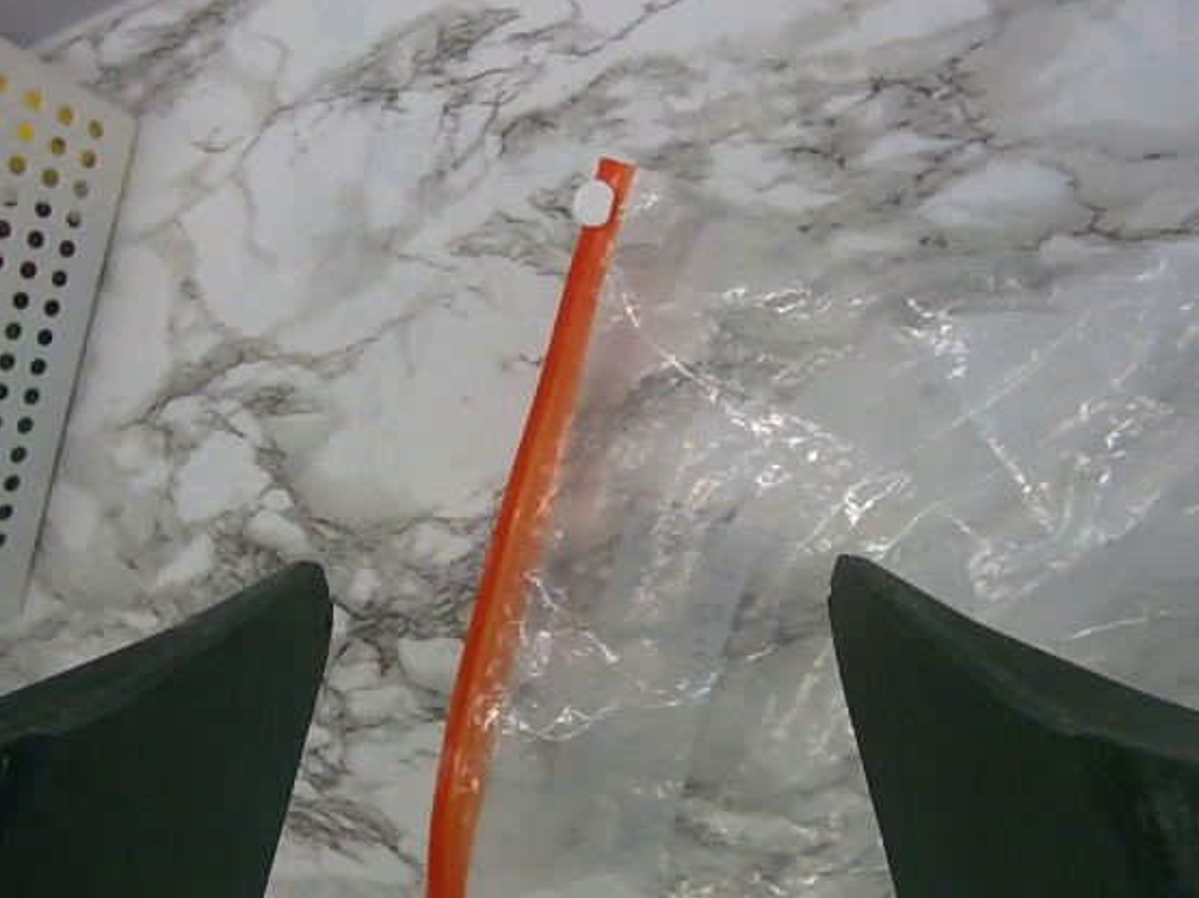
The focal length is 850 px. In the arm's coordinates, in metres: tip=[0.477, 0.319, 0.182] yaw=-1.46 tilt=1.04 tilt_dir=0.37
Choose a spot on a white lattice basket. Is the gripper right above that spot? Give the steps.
White lattice basket: at (35, 163)
Where the gripper would land: (780, 574)
Offset right in the picture ≈ -0.322 m
Offset up in the picture ≈ 0.189 m
Picture right, in the arm's axes = (cos(yaw), sin(yaw)) = (cos(-1.46), sin(-1.46)) = (0.111, -0.994)
Picture up, in the arm's axes = (-sin(yaw), cos(yaw)) = (0.994, 0.111)
Move = offset right × picture right + offset up × picture up = -0.322 × (0.111, -0.994) + 0.189 × (0.994, 0.111) = (0.152, 0.341) m
Goal = tip + move = (0.477, 0.319) + (0.152, 0.341) = (0.629, 0.660) m
Length of the move = √(0.152² + 0.341²) = 0.373 m
Lined up (within 0.02 m)? 0.373 ≥ 0.02, so no
